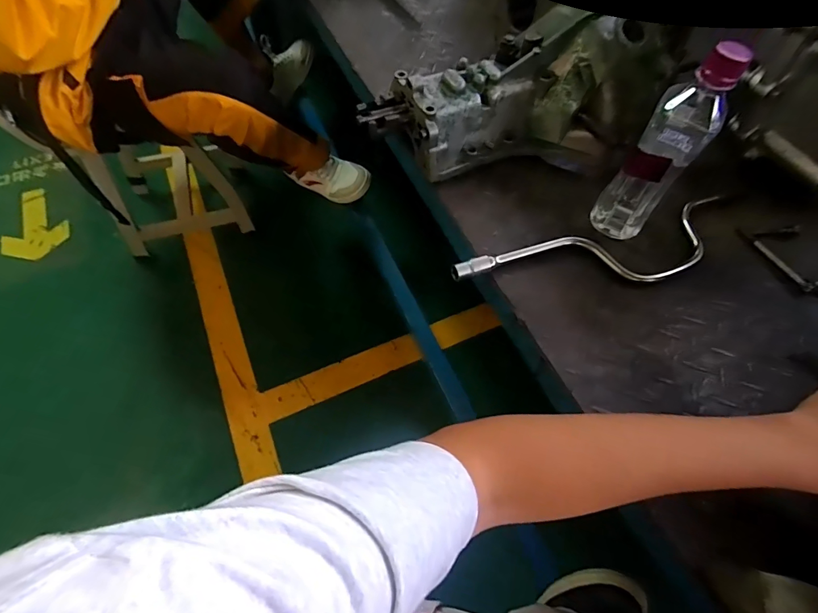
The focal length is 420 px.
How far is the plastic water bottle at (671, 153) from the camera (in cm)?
42.5
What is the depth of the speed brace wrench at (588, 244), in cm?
47.3
